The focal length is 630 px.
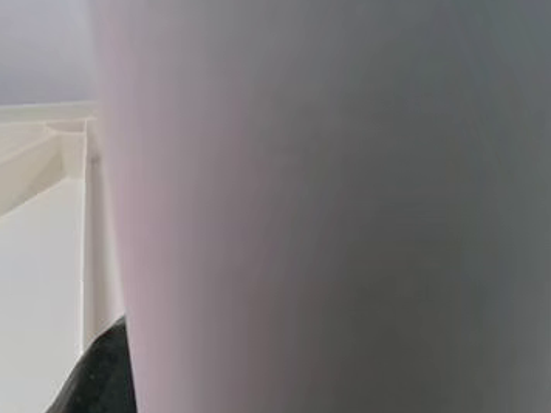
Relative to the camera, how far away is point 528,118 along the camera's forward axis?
4.5 cm

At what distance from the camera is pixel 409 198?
0.046 meters

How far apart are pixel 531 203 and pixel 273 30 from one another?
0.078 ft

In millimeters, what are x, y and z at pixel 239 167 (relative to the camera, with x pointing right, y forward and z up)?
(-3, 46, 3)

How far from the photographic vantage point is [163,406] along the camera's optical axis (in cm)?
5.3

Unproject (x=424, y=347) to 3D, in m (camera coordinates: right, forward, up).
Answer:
(0.012, 0.051, -0.012)

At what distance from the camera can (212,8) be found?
0.043 m

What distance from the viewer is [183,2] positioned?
45mm

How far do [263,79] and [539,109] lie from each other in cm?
2.0

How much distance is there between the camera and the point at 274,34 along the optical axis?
0.042m

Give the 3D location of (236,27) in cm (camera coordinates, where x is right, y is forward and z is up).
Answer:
(-0.3, 4.3, 1.2)

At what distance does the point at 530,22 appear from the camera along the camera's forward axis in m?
0.043

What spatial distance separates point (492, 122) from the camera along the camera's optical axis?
45 millimetres

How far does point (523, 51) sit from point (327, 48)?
0.013 meters

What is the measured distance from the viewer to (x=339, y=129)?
44mm
